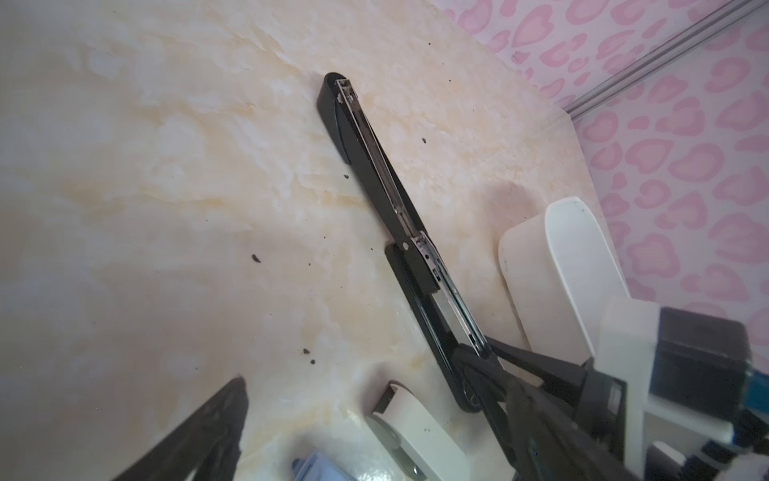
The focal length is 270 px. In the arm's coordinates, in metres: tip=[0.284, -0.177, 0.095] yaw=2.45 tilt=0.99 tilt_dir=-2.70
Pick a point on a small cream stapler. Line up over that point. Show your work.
Small cream stapler: at (415, 429)
Going straight down, the gripper lands at: (290, 380)
Error right in the image ≈ 0.068 m
Error up in the image ≈ -0.026 m
Image right, in the arm's axes = (cos(yaw), sin(yaw)) = (cos(2.45), sin(2.45)) = (-0.770, 0.638)
Image up, in the arm's axes = (-sin(yaw), cos(yaw)) = (-0.638, -0.770)
Move = error right × image right + error up × image up = 0.068 × (-0.770, 0.638) + (-0.026) × (-0.638, -0.770) = (-0.036, 0.063) m
Target = tip + move = (0.284, -0.177) + (-0.036, 0.063) = (0.248, -0.114) m
Length of the move = √((-0.036)² + 0.063²) = 0.073 m
Lined up before the move (within 0.02 m)? 0.073 ≥ 0.02, so no
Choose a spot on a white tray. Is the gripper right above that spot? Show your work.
White tray: at (583, 257)
Going straight down, the gripper lands at: (290, 380)
Error right in the image ≈ 0.372 m
Error up in the image ≈ 0.129 m
Image right, in the arm's axes = (cos(yaw), sin(yaw)) = (cos(2.45), sin(2.45)) = (-0.770, 0.638)
Image up, in the arm's axes = (-sin(yaw), cos(yaw)) = (-0.638, -0.770)
Move = error right × image right + error up × image up = 0.372 × (-0.770, 0.638) + 0.129 × (-0.638, -0.770) = (-0.369, 0.138) m
Target = tip + move = (0.284, -0.177) + (-0.369, 0.138) = (-0.085, -0.039) m
Length of the move = √((-0.369)² + 0.138²) = 0.394 m
Lined up (within 0.02 m)? 0.394 ≥ 0.02, so no
